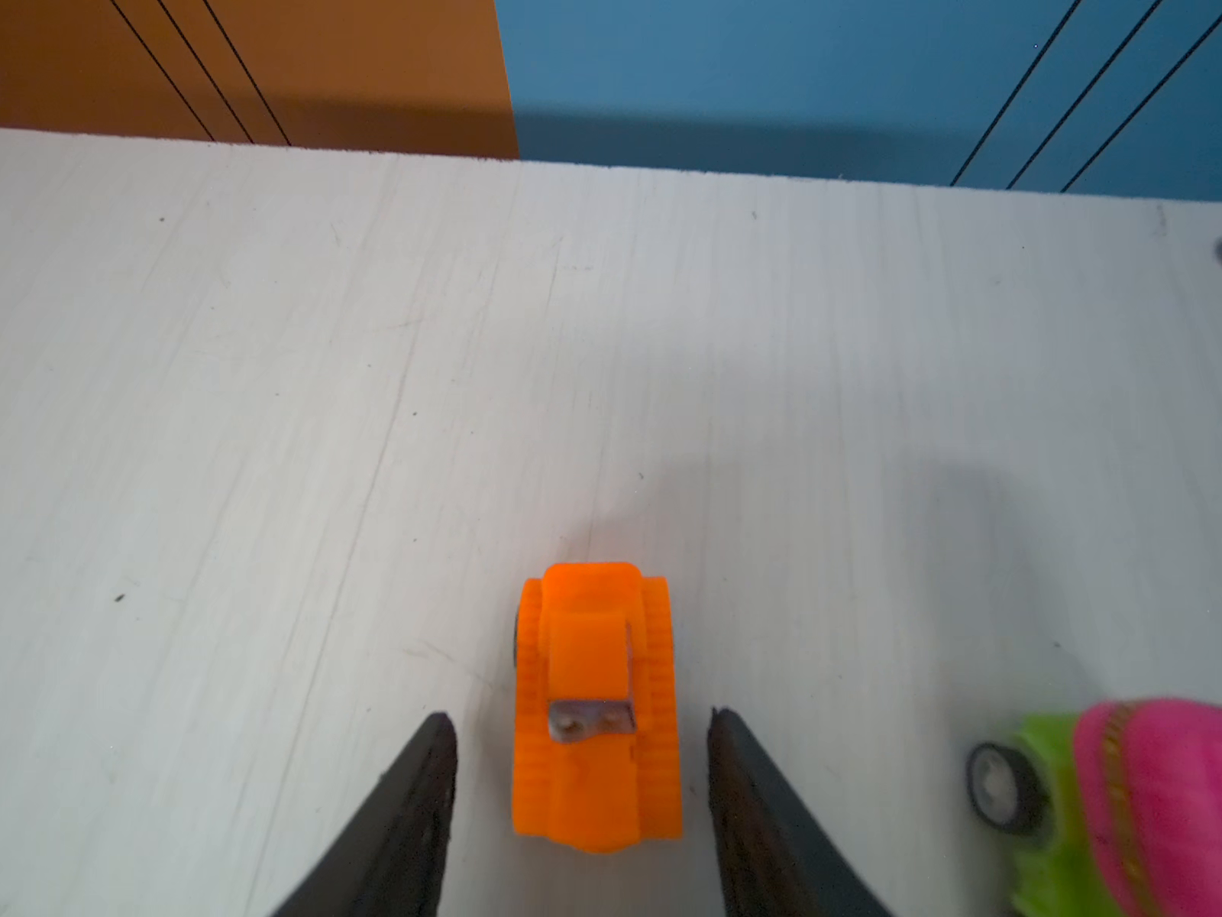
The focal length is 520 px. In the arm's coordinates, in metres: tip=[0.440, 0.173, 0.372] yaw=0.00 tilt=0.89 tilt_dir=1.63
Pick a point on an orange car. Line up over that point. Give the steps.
Orange car: pixel (595, 769)
Spot straight below the gripper: (574, 737)
Offset right in the picture ≈ 0.004 m
Offset up in the picture ≈ -0.003 m
Picture right, in the arm's axes = (cos(yaw), sin(yaw)) = (cos(0.00), sin(0.00)) = (1.000, 0.000)
Picture up, in the arm's axes = (-sin(yaw), cos(yaw)) = (0.000, 1.000)
Move = offset right · picture right + offset up · picture up = 0.004 · (1.000, 0.000) + (-0.003) · (0.000, 1.000) = (0.004, -0.003) m
New position = tip + move = (0.440, 0.173) + (0.004, -0.003) = (0.444, 0.170) m
Distance to move = √(0.004² + (-0.003)²) = 0.005 m
Lined up before the move (within 0.02 m)? 0.005 < 0.02, so yes
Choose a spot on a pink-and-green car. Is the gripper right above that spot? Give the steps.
Pink-and-green car: pixel (1160, 804)
Spot straight below the gripper: (574, 737)
Offset right in the picture ≈ 0.079 m
Offset up in the picture ≈ -0.006 m
Picture right, in the arm's axes = (cos(yaw), sin(yaw)) = (cos(0.00), sin(0.00)) = (1.000, 0.000)
Picture up, in the arm's axes = (-sin(yaw), cos(yaw)) = (0.000, 1.000)
Move = offset right · picture right + offset up · picture up = 0.079 · (1.000, 0.000) + (-0.006) · (0.000, 1.000) = (0.079, -0.006) m
New position = tip + move = (0.440, 0.173) + (0.079, -0.006) = (0.519, 0.167) m
Distance to move = √(0.079² + (-0.006)²) = 0.079 m
Lined up (within 0.02 m)? 0.079 ≥ 0.02, so no
